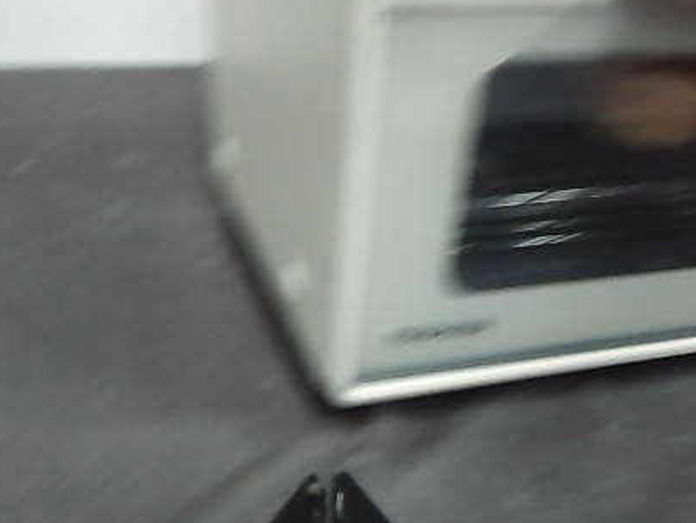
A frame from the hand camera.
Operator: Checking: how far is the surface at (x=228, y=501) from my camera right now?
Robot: around 28 centimetres
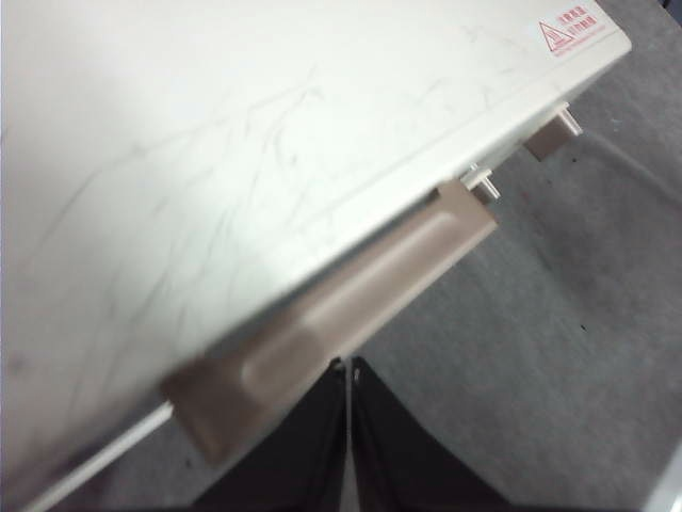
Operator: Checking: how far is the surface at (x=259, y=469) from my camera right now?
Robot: around 7 centimetres
